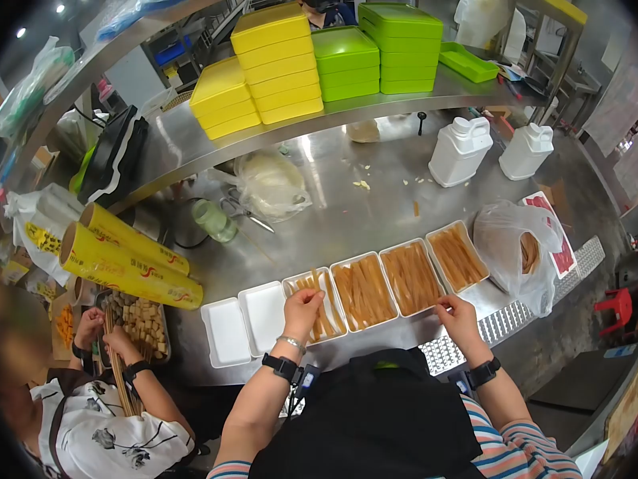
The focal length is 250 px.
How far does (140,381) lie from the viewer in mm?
347

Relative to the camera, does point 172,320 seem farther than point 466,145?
Yes

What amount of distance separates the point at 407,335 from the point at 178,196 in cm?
84.9

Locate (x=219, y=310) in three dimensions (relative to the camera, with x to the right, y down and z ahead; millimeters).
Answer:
(-258, 181, 576)

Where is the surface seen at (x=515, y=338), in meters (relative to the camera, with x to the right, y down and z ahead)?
(1.141, 0.589, 0.998)

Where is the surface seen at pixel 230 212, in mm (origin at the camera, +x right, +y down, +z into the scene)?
(-265, -80, 698)

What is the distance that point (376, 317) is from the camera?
52.2cm

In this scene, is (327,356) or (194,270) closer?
(327,356)

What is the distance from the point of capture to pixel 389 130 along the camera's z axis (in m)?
0.79

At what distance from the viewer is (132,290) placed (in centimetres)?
39.2

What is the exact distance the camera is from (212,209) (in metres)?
0.56

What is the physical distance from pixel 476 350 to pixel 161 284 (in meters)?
0.65

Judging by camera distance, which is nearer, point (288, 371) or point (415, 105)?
point (288, 371)

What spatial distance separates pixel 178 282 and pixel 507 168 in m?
0.98

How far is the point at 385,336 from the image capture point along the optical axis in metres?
0.52

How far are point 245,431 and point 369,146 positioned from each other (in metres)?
0.80

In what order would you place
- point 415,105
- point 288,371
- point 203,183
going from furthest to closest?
point 203,183, point 415,105, point 288,371

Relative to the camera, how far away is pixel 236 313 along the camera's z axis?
22.04 inches

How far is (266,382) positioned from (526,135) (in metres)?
0.84

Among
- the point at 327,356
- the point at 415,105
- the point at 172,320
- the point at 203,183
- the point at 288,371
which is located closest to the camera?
the point at 288,371

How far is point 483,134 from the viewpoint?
47.2 cm

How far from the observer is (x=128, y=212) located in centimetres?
54.9

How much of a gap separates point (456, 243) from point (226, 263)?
612 millimetres
